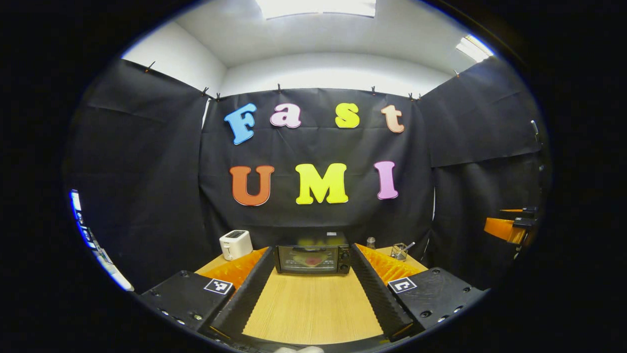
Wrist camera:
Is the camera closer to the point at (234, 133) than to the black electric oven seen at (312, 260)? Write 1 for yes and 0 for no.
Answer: 0
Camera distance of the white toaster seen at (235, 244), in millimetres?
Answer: 660 mm, roughly.
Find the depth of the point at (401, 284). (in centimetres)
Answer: About 6.0 cm from the camera.
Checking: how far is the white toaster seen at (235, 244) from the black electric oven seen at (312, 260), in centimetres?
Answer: About 38.8 cm apart.
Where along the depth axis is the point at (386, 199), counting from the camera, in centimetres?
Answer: 98.7 cm or so.
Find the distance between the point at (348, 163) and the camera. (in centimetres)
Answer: 102.7 cm from the camera.
